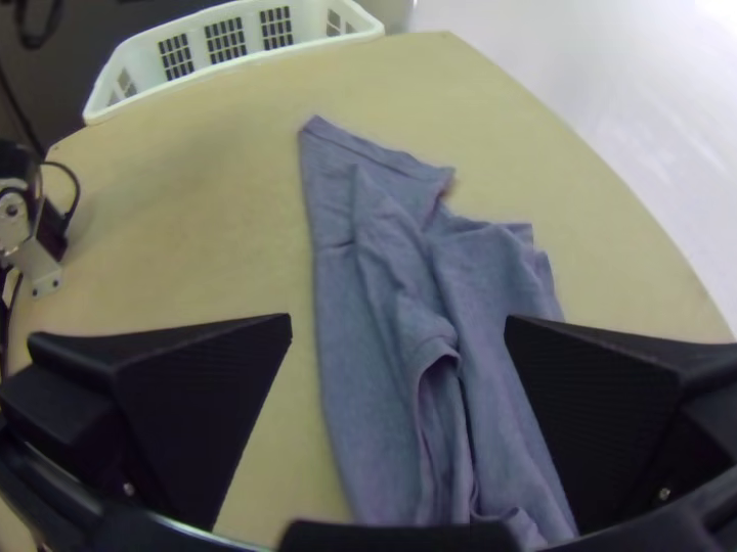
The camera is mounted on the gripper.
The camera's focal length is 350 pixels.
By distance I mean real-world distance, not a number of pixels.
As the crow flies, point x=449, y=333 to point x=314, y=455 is 12.8 cm.
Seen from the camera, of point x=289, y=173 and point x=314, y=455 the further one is point x=289, y=173.
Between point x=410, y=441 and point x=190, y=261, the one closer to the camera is point x=410, y=441.
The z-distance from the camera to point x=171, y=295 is 26.8 cm.
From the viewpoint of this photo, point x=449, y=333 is 24.3 cm away.
